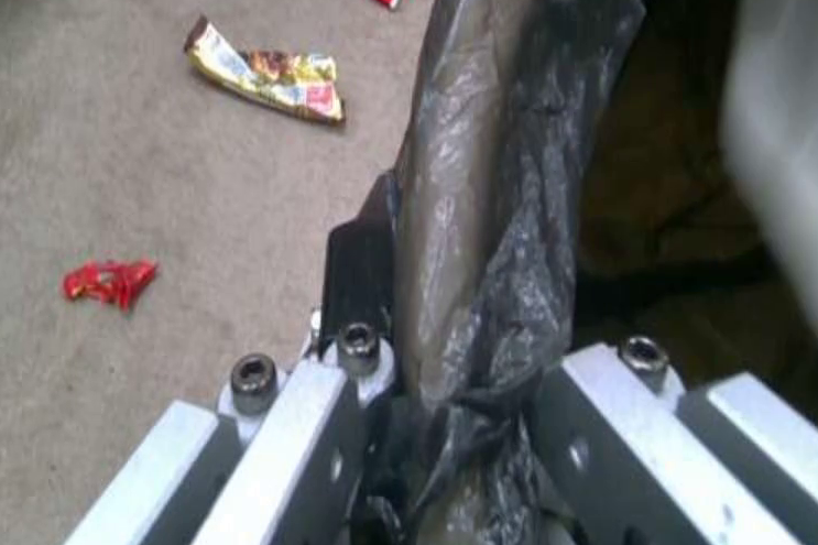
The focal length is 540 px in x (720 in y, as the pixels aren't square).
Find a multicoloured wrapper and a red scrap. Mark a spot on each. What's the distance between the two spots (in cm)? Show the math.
Multicoloured wrapper: pixel (286, 82), depth: about 65.2 cm
Red scrap: pixel (113, 283), depth: about 47.3 cm
Difference across the image: about 20.5 cm
Depth difference = 65.2 - 47.3 = 17.9 cm
Total distance = sqrt(difference across the image^2 + depth difference^2) = sqrt(20.5^2 + 17.9^2) = 27.2 cm
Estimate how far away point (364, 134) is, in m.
0.649
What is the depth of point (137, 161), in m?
0.557
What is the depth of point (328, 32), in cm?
75.2
